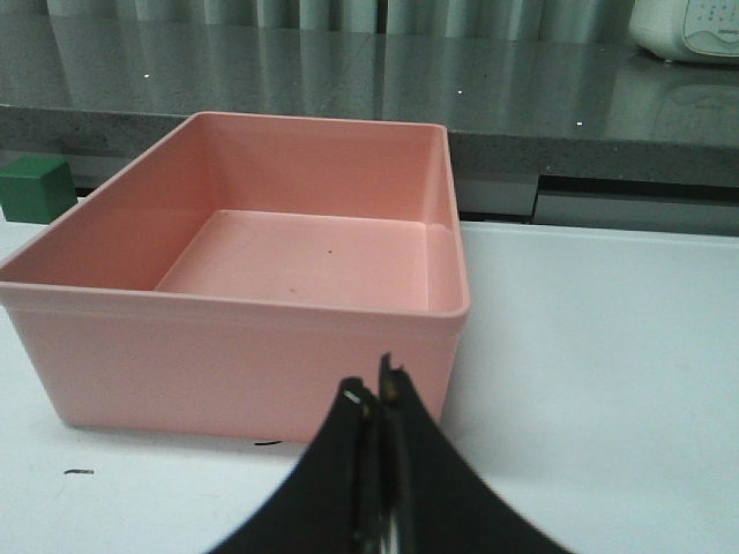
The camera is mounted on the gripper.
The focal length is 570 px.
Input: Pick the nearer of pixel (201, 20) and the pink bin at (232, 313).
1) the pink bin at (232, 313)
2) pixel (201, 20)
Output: 1
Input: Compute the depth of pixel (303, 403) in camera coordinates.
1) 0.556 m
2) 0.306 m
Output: 2
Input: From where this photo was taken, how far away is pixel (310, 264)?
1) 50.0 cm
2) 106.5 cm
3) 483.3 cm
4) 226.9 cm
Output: 1
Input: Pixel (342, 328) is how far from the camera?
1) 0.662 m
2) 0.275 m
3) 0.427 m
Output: 2
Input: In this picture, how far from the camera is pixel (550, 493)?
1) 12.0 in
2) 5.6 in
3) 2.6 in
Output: 1
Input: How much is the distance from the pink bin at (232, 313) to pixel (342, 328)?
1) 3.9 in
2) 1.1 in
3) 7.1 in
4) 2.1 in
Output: 4
